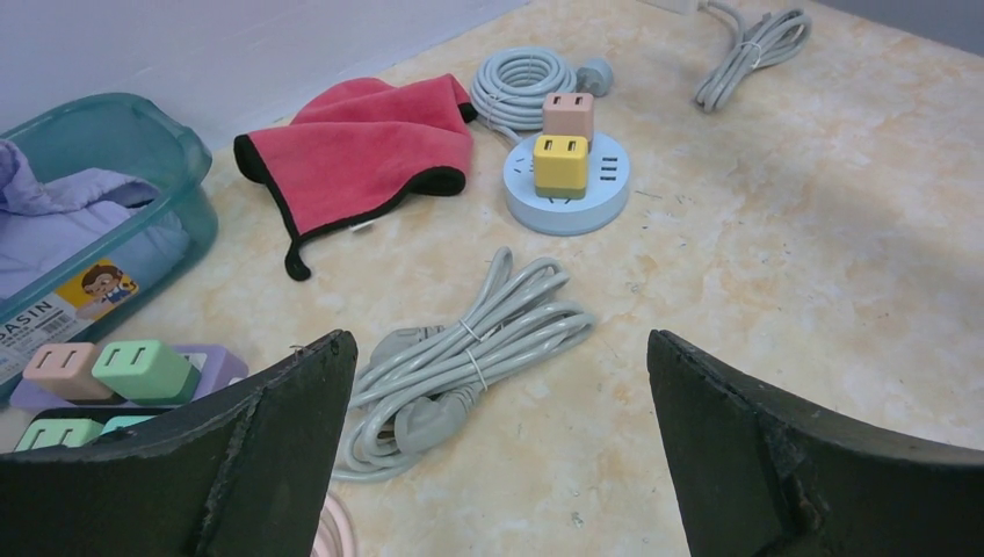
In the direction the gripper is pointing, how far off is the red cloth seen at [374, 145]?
32.8cm
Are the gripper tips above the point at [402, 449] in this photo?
yes
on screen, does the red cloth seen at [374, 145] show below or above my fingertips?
above
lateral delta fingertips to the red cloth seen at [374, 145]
12.2cm to the left
